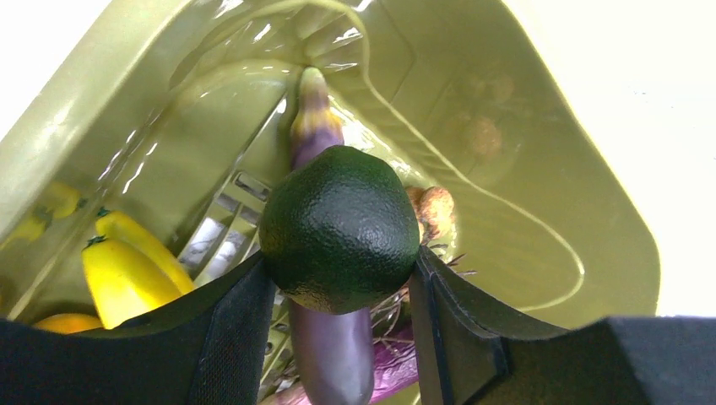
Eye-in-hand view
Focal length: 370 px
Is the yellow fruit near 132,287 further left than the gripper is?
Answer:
Yes.
